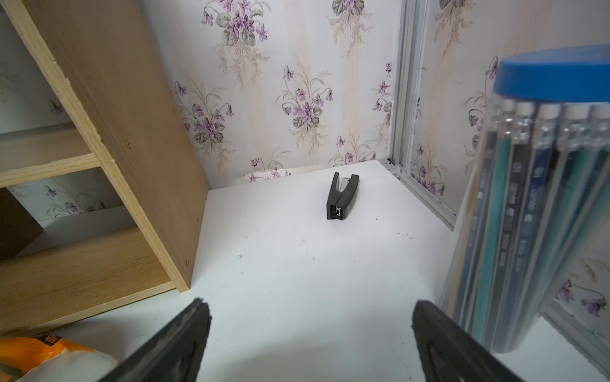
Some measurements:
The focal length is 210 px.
The TCP must translate sideways to align with the blue cap, by 4.3 inches right.
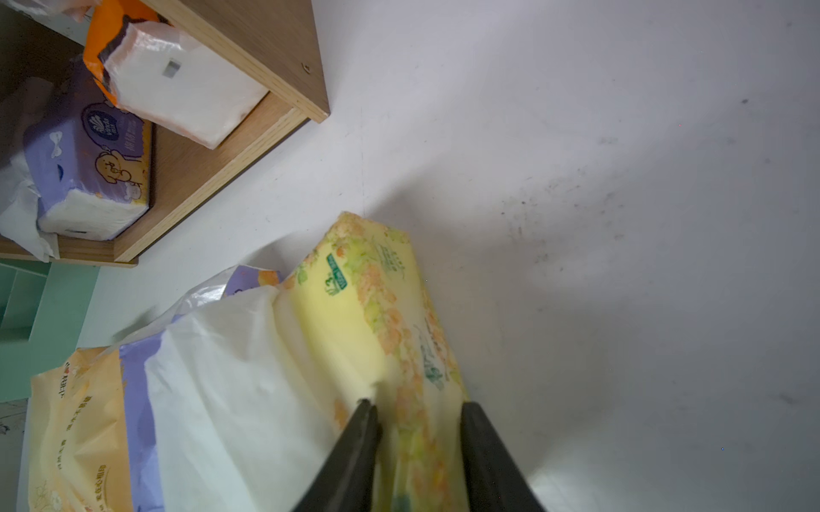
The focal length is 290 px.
The TCP must translate sideways to align with the yellow tissue pack @ <357, 295>, by 0.7 inches left.
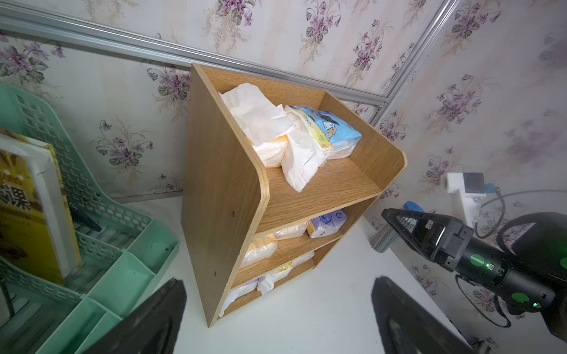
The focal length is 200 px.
The TCP must translate sideways to align with the yellow book @ <44, 211>, by 13.8 inches left.
